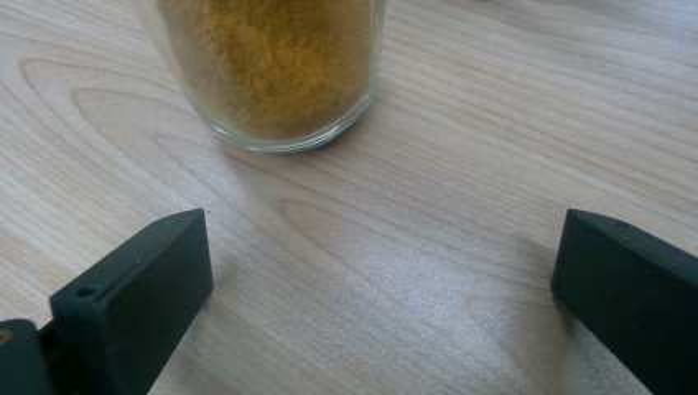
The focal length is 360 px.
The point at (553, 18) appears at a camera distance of 3.7 inches.
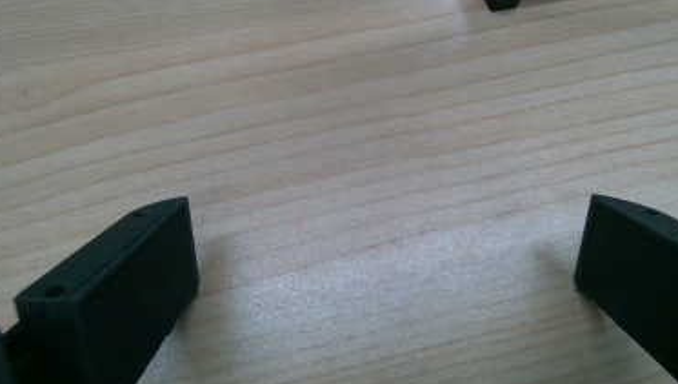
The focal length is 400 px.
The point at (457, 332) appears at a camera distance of 2.9 inches.
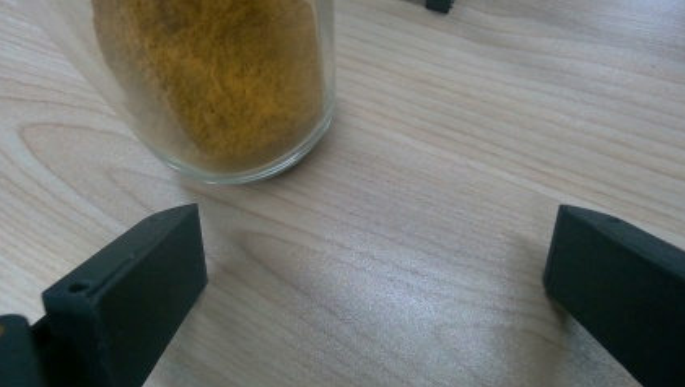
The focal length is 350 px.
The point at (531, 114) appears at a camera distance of 3.1 inches.
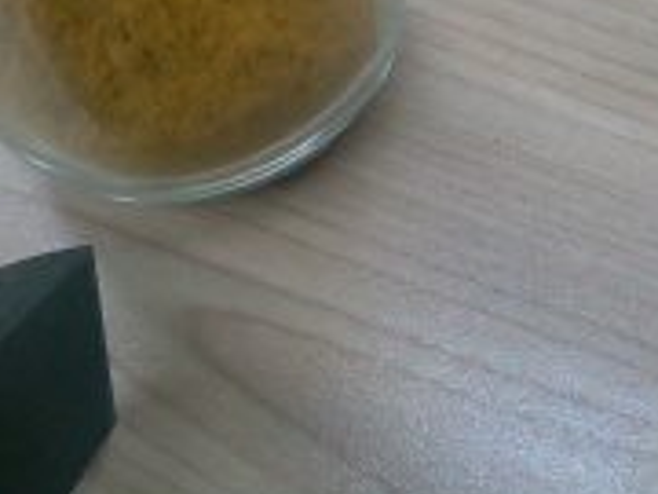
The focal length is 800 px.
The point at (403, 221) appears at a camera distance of 2.7 inches.
